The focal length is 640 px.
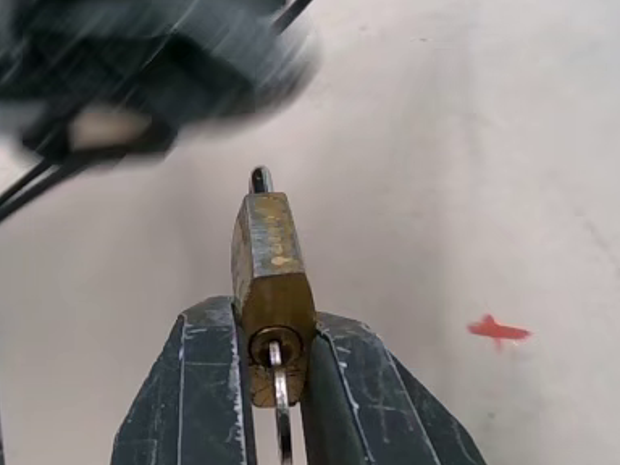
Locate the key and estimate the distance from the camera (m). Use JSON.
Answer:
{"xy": [281, 409], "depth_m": 0.081}

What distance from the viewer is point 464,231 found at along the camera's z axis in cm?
21.8

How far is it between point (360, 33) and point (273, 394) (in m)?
0.257

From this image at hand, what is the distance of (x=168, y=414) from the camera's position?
66 mm

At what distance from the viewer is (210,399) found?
0.223 feet

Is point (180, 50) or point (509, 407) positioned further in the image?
point (509, 407)

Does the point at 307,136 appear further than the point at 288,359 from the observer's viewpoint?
Yes

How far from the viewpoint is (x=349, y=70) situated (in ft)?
0.980

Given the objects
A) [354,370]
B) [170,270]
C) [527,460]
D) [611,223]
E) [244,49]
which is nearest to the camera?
[354,370]

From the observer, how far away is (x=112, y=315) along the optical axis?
0.815ft

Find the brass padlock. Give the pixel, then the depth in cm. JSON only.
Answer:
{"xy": [273, 270], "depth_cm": 8.7}

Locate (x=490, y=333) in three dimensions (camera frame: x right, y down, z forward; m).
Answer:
(0.051, 0.029, 0.191)

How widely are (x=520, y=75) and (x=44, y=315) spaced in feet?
0.700

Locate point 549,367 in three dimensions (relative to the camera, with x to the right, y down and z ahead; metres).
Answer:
(0.064, 0.037, 0.179)

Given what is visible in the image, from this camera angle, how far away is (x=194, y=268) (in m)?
0.250

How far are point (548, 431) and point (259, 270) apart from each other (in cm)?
11.5

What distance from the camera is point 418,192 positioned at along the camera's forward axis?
0.236 m

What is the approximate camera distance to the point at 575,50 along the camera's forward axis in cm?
25.8

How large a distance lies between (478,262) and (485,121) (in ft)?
0.211
